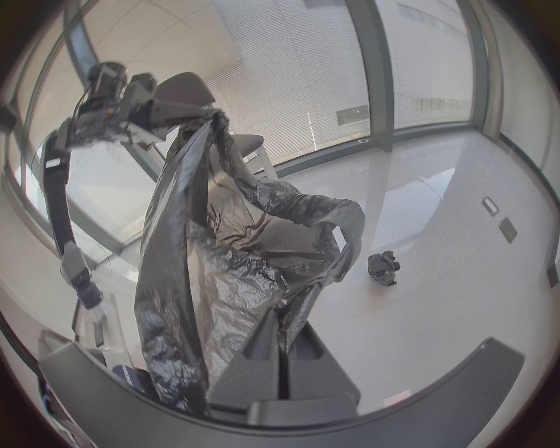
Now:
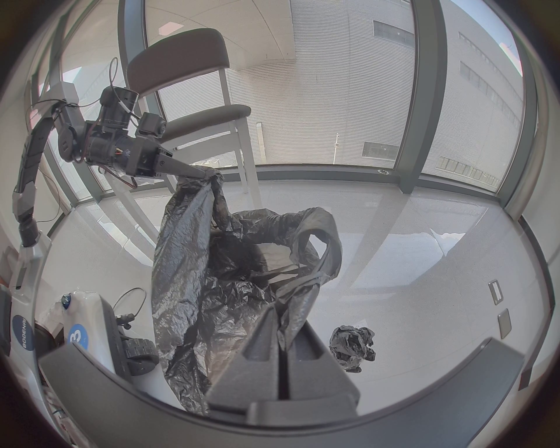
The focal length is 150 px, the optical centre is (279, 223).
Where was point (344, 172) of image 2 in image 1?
[331, 152]
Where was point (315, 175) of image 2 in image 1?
[310, 162]
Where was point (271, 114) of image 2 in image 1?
[257, 126]
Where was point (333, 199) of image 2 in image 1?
[331, 177]
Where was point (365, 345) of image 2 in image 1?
[391, 260]
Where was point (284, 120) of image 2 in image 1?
[270, 127]
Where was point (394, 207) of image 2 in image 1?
[381, 166]
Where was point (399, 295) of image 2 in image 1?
[406, 229]
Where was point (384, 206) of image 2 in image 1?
[373, 168]
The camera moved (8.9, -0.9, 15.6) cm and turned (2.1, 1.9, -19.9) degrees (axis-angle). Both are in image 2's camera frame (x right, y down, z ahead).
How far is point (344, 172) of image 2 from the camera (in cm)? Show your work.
Same point in image 1: (331, 152)
Lens distortion: too large to triangulate
Depth by eye ≈ 78.2 cm
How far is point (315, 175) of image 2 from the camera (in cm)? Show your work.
Same point in image 1: (310, 162)
Lens distortion: small
Corrected for the turn = (310, 162) rotated by (-2.1, -1.9, 19.9) degrees = (322, 182)
Disparity in x = 322 − 315 = 7 px, too small to triangulate
Depth by eye ≈ 81.8 cm
